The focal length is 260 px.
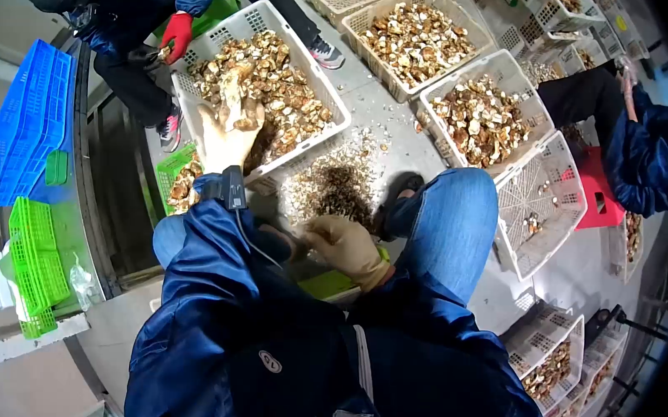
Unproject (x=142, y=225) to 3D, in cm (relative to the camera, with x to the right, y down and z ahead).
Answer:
(-82.2, 8.9, 88.3)

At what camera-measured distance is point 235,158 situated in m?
0.41

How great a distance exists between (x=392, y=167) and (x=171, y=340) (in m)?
0.79

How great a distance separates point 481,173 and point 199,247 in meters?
0.44

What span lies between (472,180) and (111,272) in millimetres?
759

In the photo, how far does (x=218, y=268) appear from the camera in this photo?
1.032ft

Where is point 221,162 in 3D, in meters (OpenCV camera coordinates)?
(-0.189, -0.077, 0.396)

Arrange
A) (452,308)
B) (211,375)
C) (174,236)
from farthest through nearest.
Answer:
(174,236) → (452,308) → (211,375)

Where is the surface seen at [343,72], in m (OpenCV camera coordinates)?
(0.045, -0.487, 0.830)

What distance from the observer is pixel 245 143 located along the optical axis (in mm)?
429

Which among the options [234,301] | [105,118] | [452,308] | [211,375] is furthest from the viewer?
[105,118]

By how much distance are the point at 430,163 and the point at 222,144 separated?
2.227ft

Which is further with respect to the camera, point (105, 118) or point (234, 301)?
point (105, 118)

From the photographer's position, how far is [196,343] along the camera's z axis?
0.609 feet

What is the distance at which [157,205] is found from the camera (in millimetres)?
783

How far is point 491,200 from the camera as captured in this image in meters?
0.34

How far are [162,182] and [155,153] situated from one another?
0.19 metres

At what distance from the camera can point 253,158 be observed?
590mm

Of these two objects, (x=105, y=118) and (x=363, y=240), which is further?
(x=105, y=118)

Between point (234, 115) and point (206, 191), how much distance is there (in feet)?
0.46

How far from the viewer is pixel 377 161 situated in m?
0.84

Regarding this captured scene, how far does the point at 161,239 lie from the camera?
1.302 feet

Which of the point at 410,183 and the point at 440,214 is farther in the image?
the point at 410,183
